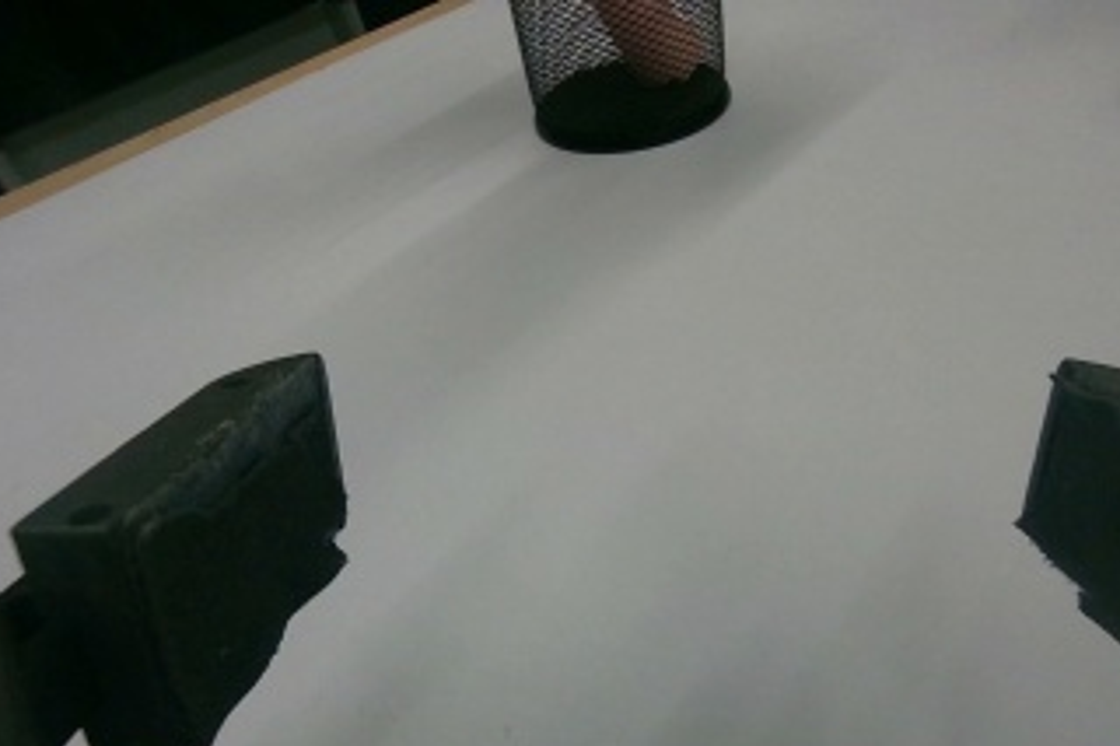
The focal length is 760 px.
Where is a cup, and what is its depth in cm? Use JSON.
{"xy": [621, 68], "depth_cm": 29.6}
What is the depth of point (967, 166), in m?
0.26
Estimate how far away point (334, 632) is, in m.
0.16
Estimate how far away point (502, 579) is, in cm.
16.0
